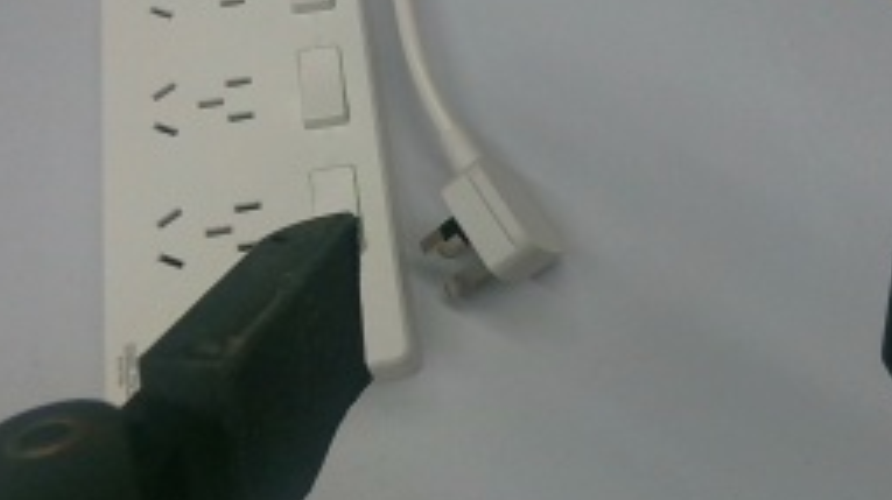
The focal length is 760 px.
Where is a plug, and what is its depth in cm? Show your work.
Pixel: (498, 225)
Edges: (455, 181), (513, 281)
Span in the image = √((513 - 455)² + (281 - 181)²) = 116 px
Real span ≈ 3.5 cm
Depth = focal length · real span / span in the image = 760 · 3.5 / 116 = 22.9 cm
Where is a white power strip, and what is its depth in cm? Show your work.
Pixel: (239, 85)
Edges: (106, 115), (371, 92)
Span in the image = √((371 - 106)² + (115 - 92)²) = 266 px
Real span ≈ 8.4 cm
Depth = focal length · real span / span in the image = 760 · 8.4 / 266 = 24.0 cm
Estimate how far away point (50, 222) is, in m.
0.252
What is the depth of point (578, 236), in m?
0.259
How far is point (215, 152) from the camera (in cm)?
23.8
